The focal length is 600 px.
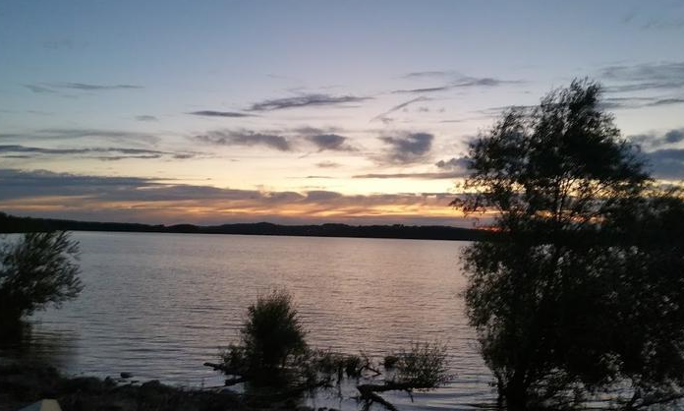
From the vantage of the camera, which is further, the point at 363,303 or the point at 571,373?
the point at 363,303

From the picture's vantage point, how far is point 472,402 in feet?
82.6

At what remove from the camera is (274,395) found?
2346 cm

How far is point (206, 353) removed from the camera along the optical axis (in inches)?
1285

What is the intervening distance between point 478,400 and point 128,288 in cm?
4841

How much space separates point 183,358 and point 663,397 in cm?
2198

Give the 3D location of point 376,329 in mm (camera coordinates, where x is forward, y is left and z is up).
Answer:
(44485, -2574, -9163)

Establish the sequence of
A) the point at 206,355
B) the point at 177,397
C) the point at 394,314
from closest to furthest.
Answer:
the point at 177,397 < the point at 206,355 < the point at 394,314

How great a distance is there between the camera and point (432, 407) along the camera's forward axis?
24143 mm

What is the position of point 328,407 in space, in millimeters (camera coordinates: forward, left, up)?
(22612, 496, -7567)

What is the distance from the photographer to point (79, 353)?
1246 inches

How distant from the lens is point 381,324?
47141 millimetres

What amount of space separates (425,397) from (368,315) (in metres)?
26.8

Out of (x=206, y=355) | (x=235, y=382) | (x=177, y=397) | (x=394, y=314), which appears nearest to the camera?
(x=177, y=397)

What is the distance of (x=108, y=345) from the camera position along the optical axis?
34.4m

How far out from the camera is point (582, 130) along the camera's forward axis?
75.3 ft

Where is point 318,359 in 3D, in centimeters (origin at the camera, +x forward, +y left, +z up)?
(2871, 110, -732)

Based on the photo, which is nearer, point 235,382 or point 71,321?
point 235,382

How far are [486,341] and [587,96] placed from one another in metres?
10.5

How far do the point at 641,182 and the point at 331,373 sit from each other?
15456mm

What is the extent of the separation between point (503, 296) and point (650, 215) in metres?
6.10

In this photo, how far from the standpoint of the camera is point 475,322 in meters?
24.5
